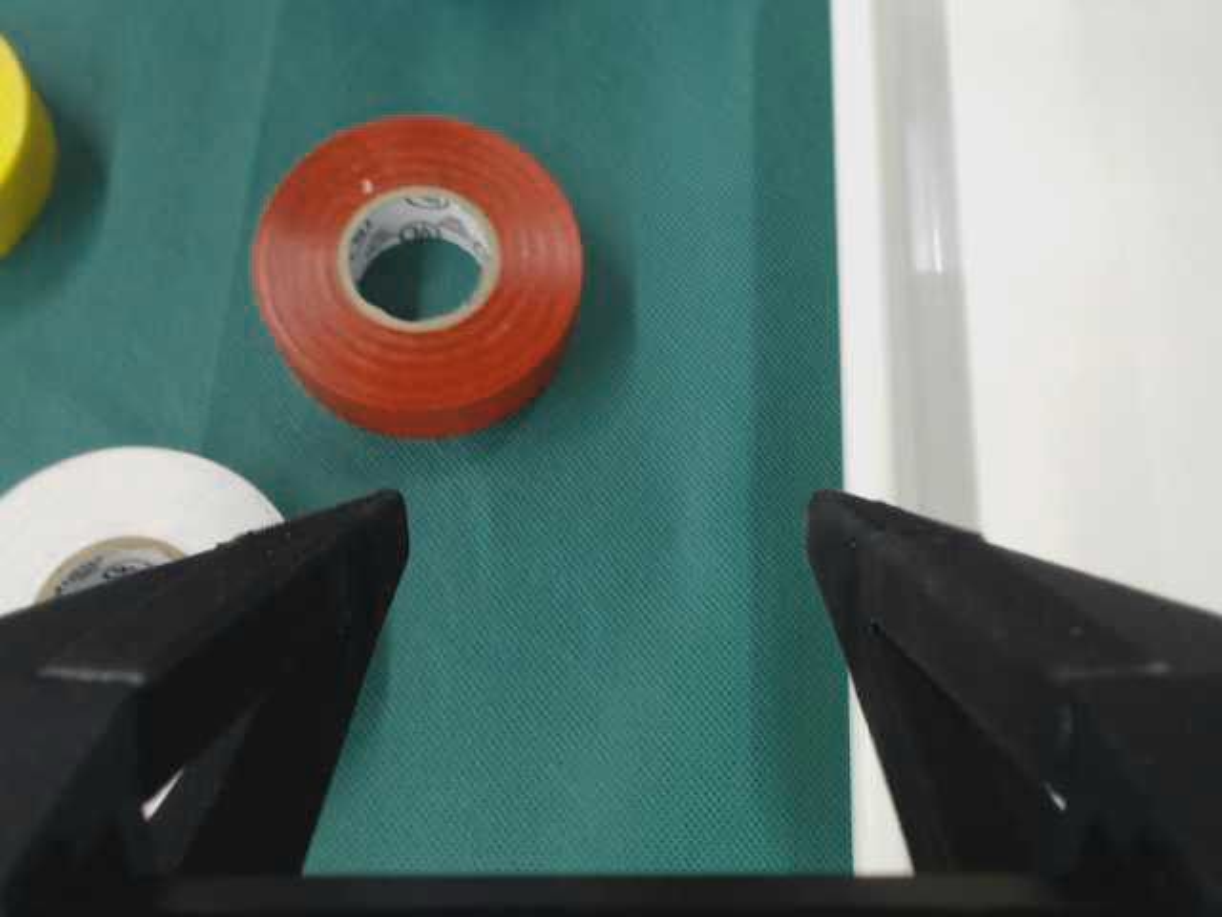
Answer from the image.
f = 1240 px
1. What would you say the width of the red-orange roll at 518,308 is (cm)? Just the number.
7.3
2. Tell me the distance from the viewpoint to the white roll at 115,505. (in cm) Just the number.
25.5
3. Find the depth of the red-orange roll at 518,308. (in cm) Just the number.
27.6
